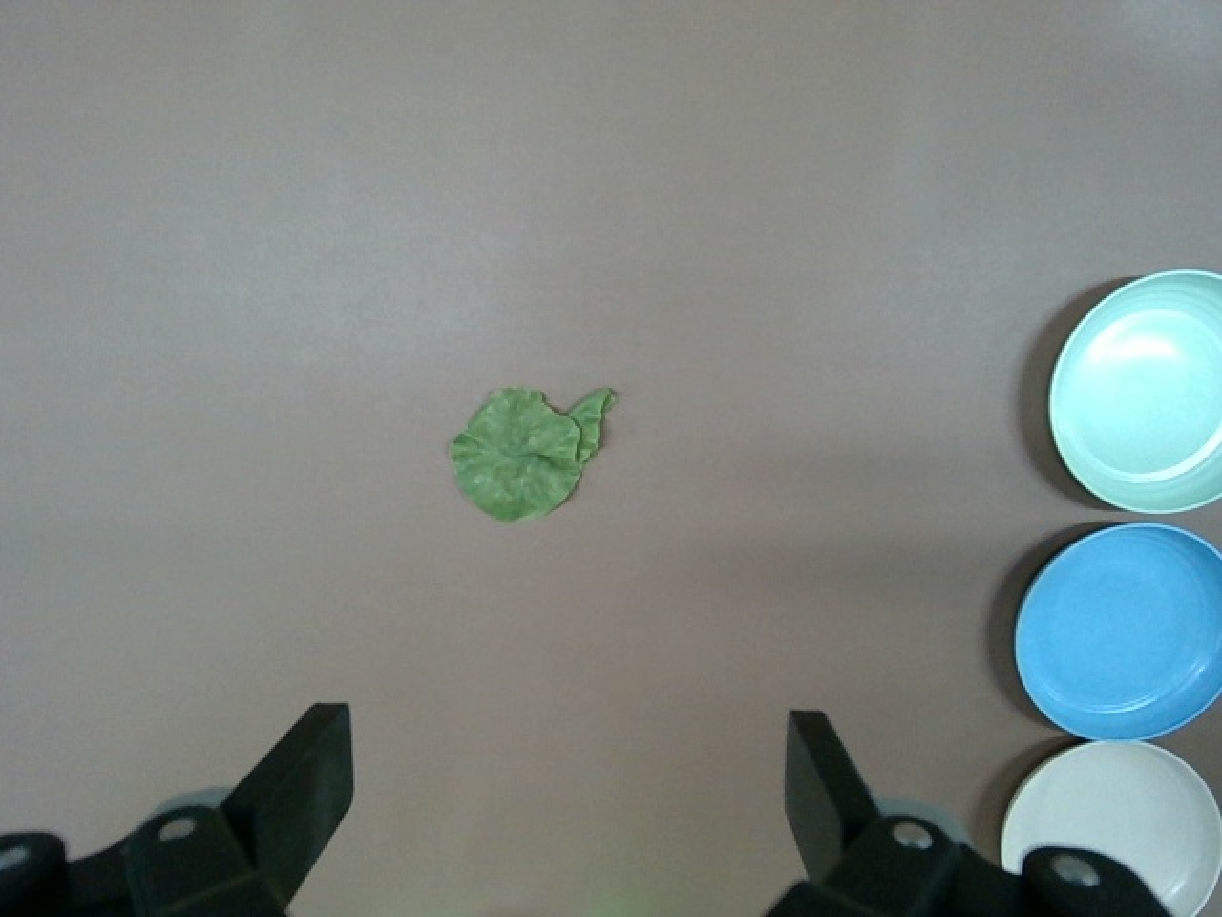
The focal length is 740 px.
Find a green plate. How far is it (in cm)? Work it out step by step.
Location: (1135, 400)
Edge pixels: (1136, 281), (1136, 511)
Size in pixels = 511 − 281 = 230 px
Actual size ≈ 18.9 cm
Distance from the camera = focal length × actual size ÷ size in pixels = 740 × 18.9 ÷ 230 = 60.8 cm
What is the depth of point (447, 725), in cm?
66.9
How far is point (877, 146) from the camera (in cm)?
59.4
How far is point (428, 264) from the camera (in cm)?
60.7
